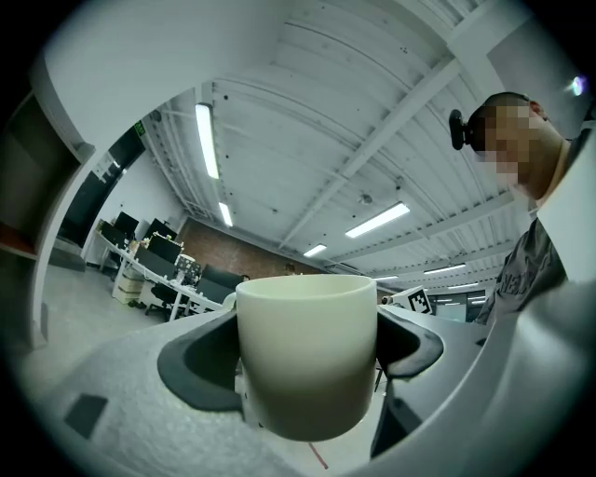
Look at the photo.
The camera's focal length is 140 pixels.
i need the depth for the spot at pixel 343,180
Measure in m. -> Roughly 1.651 m
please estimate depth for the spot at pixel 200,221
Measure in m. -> Roughly 4.432 m
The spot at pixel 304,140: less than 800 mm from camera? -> Nope
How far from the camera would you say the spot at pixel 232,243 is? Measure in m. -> Roughly 4.665 m
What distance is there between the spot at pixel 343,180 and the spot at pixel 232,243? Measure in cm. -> Roughly 430.4 cm
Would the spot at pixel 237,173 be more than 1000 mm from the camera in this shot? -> Yep
